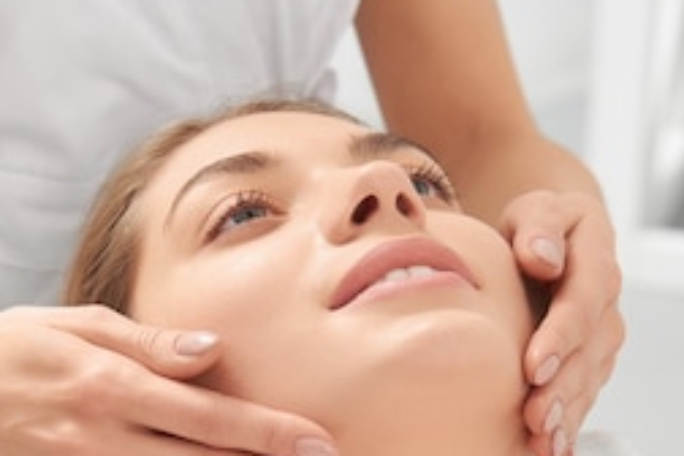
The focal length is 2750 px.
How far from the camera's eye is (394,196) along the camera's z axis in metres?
1.46

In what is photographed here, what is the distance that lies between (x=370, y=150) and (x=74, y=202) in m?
0.19

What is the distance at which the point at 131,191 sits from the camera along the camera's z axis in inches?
59.7

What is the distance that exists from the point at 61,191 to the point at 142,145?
7 cm

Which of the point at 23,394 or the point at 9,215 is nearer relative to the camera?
the point at 23,394

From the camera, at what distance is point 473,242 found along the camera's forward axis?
1.48 metres

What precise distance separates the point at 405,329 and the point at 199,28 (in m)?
0.30

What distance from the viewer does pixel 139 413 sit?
4.14 ft

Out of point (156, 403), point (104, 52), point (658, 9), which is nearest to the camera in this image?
point (156, 403)

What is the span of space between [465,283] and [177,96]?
25cm

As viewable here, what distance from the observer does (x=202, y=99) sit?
162 centimetres

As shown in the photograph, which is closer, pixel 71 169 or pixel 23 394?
pixel 23 394

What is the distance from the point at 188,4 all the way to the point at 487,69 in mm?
234

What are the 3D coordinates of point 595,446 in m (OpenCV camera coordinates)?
(0.15, 0.13, 1.58)

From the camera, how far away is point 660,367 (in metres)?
2.91

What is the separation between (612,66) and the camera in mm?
3030

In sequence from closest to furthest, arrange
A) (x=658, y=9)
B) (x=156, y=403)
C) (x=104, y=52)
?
(x=156, y=403)
(x=104, y=52)
(x=658, y=9)

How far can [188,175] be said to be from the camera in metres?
1.49

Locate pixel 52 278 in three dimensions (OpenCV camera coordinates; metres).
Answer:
(-0.17, 0.03, 1.62)

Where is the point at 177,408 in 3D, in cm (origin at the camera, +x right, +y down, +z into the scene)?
(-8, 8, 127)

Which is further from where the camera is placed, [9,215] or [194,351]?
[9,215]

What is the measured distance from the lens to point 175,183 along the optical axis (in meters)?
1.49

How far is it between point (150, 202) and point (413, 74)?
0.31m
